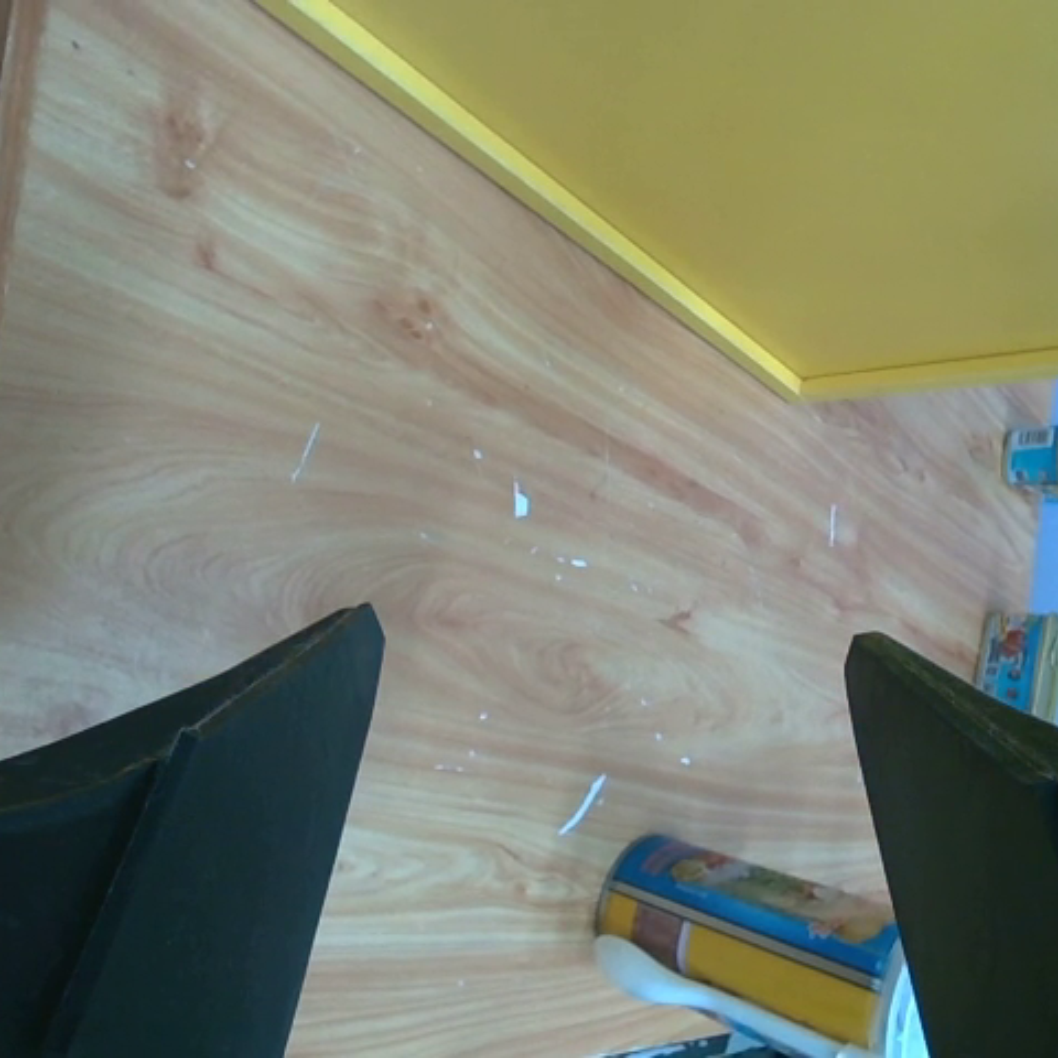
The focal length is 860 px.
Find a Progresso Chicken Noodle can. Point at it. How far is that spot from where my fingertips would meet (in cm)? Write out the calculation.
Where the fingertips would meet: pixel (610, 644), depth ≈ 14.9 cm
Progresso Chicken Noodle can: pixel (805, 948), depth ≈ 31.8 cm
Forward = object depth - fingertip depth = 31.8 - 14.9 = 16.9 cm
Right of the fingertips ≈ 7.1 cm
Down from the fingertips ≈ 13.5 cm
Straight-line distance = √(forward² + right² + down²) = √(16.9² + 7.1² + 13.5²) = 22.8 cm
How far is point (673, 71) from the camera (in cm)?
27.0
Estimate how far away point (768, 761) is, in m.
0.48
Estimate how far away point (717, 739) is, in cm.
45.0
